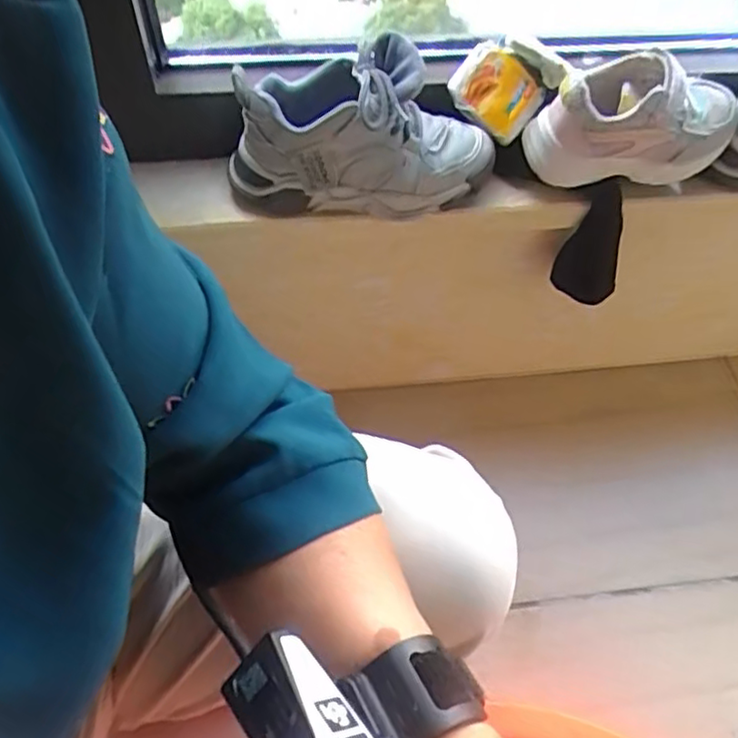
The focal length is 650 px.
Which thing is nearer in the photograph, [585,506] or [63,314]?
[63,314]

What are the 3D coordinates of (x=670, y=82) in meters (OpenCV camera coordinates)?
(0.229, -0.218, 0.497)

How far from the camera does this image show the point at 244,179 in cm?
55.3

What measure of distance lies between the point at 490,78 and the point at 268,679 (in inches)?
19.76

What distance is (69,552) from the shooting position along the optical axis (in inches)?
8.07

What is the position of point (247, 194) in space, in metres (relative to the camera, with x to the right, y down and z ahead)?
(-0.102, -0.147, 0.552)

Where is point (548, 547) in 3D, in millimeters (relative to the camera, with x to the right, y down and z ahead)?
(200, 198, 727)

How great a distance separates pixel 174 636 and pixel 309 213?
0.342m

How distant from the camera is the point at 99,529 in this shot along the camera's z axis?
208 millimetres

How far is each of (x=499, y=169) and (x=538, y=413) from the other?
0.341 metres

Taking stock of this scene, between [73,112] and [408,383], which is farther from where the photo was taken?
[408,383]

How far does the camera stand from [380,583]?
27.3cm

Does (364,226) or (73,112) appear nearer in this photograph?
(73,112)

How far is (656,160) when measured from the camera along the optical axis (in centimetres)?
55.8

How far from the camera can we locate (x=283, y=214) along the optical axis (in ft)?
1.825

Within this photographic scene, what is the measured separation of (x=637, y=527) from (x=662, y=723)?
200 mm

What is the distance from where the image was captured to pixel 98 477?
0.200 m

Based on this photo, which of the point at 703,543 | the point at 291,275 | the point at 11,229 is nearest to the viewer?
the point at 11,229

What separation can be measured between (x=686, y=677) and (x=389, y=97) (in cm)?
63.2

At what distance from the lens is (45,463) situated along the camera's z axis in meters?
0.190

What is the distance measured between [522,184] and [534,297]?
168 millimetres

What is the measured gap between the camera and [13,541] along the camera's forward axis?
0.636 feet

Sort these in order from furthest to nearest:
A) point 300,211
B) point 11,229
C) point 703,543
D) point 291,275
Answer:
point 703,543 → point 291,275 → point 300,211 → point 11,229
